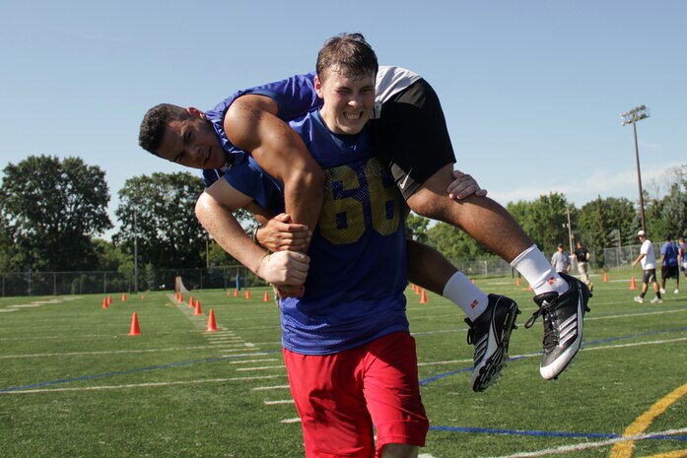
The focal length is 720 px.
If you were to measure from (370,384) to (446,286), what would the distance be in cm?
68

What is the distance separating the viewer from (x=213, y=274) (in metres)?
65.9

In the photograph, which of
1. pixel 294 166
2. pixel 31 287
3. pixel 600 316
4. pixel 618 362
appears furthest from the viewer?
pixel 31 287

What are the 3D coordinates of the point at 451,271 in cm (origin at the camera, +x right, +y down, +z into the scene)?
(51, 20, 342)

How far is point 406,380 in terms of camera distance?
294 cm

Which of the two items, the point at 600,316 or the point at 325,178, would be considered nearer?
the point at 325,178

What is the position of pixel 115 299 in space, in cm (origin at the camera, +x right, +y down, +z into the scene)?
(-1335, 416, 4225)

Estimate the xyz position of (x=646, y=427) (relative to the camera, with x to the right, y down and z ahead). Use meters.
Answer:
(2.19, 1.44, 5.21)

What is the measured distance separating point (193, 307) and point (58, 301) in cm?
1772

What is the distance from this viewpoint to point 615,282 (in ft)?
106

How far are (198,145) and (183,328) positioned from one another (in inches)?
550

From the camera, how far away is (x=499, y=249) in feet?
9.99

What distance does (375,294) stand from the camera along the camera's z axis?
309cm

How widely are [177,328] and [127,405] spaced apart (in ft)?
32.3

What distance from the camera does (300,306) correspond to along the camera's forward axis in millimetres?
3146

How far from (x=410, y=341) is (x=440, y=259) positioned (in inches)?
18.4

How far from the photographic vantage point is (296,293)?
2.96 metres

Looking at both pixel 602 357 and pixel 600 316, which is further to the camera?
pixel 600 316

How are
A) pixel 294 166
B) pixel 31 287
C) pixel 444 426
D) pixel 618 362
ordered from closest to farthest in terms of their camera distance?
1. pixel 294 166
2. pixel 444 426
3. pixel 618 362
4. pixel 31 287

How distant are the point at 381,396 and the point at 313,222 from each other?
75cm

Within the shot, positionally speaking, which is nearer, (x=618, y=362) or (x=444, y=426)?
(x=444, y=426)

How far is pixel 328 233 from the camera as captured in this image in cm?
304

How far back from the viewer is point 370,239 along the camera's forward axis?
3.07m
